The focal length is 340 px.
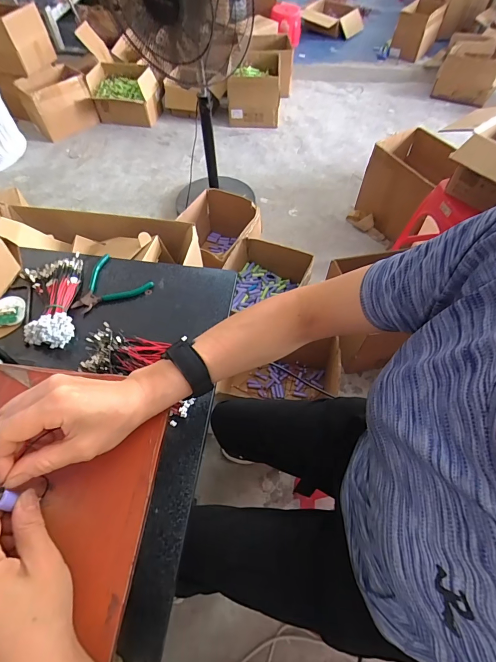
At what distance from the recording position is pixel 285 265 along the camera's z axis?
141.8 centimetres

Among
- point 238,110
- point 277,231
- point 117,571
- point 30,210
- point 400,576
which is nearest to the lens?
point 400,576

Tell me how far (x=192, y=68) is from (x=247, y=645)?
183.6 centimetres

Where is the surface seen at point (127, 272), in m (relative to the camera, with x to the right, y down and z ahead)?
(-0.218, -0.105, 0.612)

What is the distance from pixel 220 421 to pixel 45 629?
1.608 feet

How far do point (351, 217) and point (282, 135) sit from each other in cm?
106.5

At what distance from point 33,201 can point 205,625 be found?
236.3cm

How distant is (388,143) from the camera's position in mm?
1631

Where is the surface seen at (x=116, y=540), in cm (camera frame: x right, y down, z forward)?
(-10.8, 17.3, 27.9)

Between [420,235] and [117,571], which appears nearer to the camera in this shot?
[117,571]

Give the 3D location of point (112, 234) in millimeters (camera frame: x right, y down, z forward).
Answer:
(-493, -348, 1228)

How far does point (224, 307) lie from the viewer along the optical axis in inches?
22.31

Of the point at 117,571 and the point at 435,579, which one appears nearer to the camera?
the point at 435,579

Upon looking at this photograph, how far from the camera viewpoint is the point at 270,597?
0.497 metres

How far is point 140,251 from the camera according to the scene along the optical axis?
1.081m

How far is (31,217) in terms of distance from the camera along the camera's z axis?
1.202 metres

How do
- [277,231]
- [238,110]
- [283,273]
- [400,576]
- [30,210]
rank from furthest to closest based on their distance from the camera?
[238,110] → [277,231] → [283,273] → [30,210] → [400,576]

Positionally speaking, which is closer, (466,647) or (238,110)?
(466,647)

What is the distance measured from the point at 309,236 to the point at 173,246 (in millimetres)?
974

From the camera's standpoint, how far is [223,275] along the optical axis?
1.967ft

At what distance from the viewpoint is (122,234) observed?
1217mm

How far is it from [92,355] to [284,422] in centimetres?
37.1

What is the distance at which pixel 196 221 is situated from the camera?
1.710 m
